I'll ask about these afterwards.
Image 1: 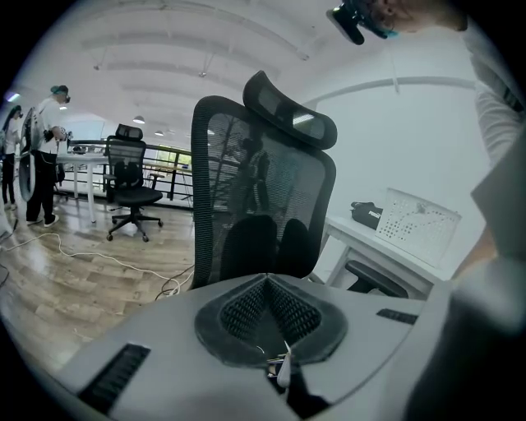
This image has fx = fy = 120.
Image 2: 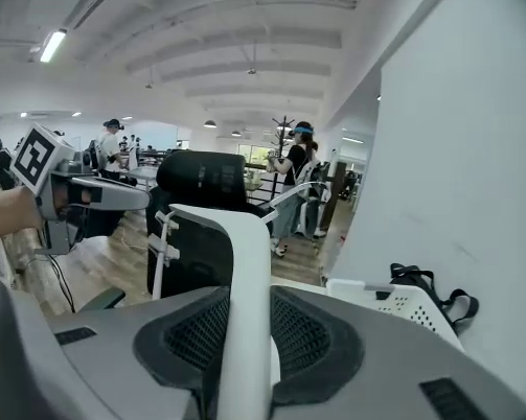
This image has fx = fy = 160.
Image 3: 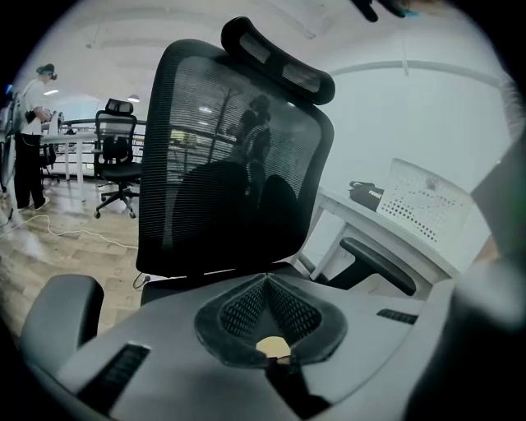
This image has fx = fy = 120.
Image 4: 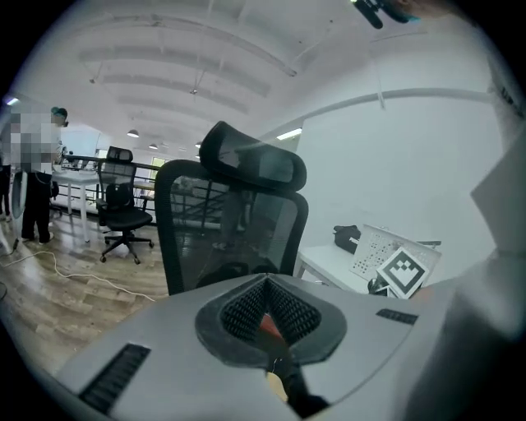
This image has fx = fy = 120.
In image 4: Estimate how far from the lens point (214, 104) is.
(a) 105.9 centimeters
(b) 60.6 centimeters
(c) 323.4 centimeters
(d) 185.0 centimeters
c
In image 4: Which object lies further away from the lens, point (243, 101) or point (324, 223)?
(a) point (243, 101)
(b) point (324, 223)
a
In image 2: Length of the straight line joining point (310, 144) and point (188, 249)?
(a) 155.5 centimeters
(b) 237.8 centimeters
a
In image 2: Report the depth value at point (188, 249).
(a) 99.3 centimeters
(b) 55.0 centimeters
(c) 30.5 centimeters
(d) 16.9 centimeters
b
